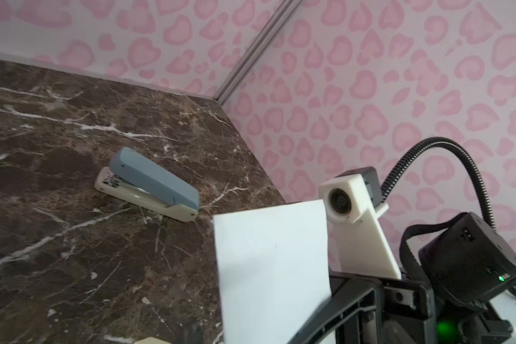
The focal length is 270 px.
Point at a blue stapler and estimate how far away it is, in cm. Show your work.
Pixel: (135, 180)
Opposite edges: (142, 206), (159, 166)
Size in the image = sqrt((159 - 142)**2 + (206 - 166)**2) = 43 px
Real size ~ 6.8 cm
Distance from the camera = focal length * real size / size in the image = 270 * 6.8 / 43 = 42.7 cm
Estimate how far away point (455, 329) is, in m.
0.248
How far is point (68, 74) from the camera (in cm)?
47.4
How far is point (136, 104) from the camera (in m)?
0.559
